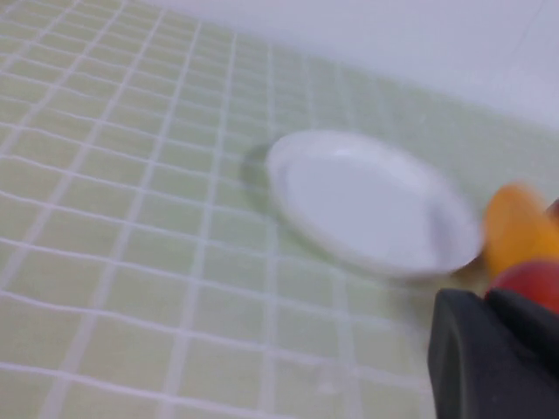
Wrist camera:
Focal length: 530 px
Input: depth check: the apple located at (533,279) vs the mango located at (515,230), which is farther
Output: The mango lies farther out.
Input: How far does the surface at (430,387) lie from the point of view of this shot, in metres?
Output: Depth: 0.308 metres.
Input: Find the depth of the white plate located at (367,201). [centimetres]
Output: The camera is 45.0 centimetres from the white plate located at (367,201).
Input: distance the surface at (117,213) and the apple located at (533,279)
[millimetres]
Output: Best guess: 262 millimetres.
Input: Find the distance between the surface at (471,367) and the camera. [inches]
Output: About 3.1 inches from the camera.
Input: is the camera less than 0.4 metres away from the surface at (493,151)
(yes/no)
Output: No
